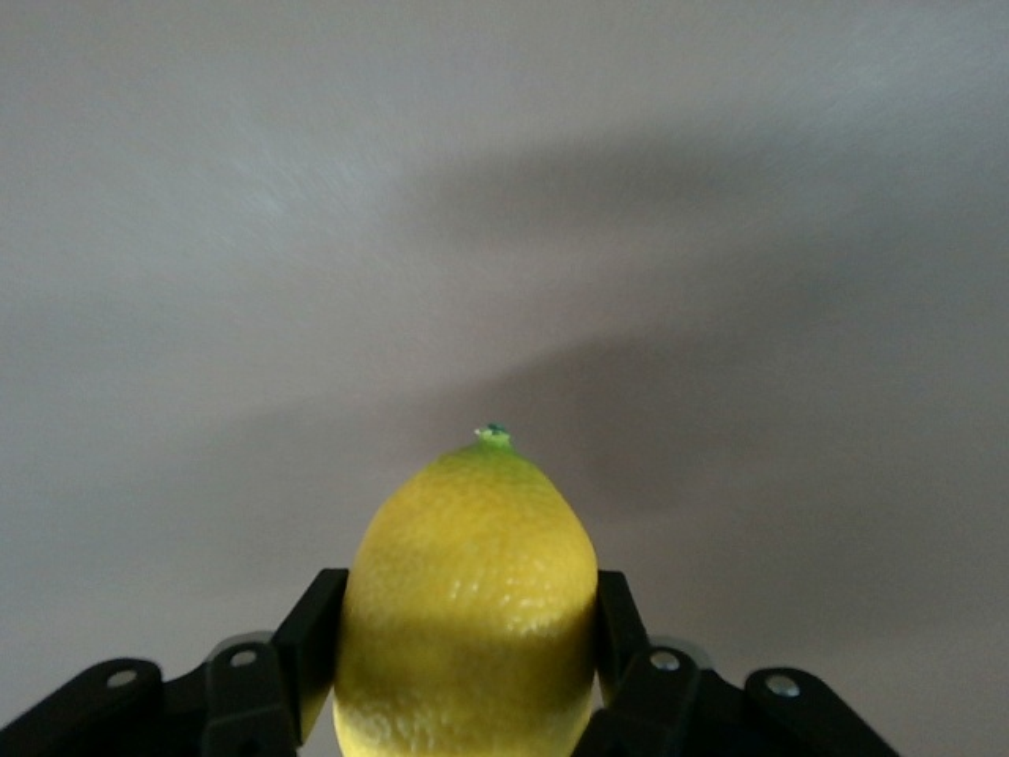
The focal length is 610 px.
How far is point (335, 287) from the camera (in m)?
0.254
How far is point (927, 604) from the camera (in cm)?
30.7
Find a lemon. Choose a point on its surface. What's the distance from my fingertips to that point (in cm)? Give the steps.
Where the fingertips would meet: at (471, 616), depth ≈ 16.4 cm
Lemon: at (464, 645), depth ≈ 11.4 cm
Ahead = object depth − fingertip depth = 11.4 − 16.4 = -5.0 cm
Right of the fingertips ≈ 0.2 cm
Down from the fingertips ≈ -1.4 cm
Distance = √(ahead² + right² + down²) = √((-5.0)² + 0.2² + (-1.4)²) = 5.2 cm
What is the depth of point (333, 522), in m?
0.285
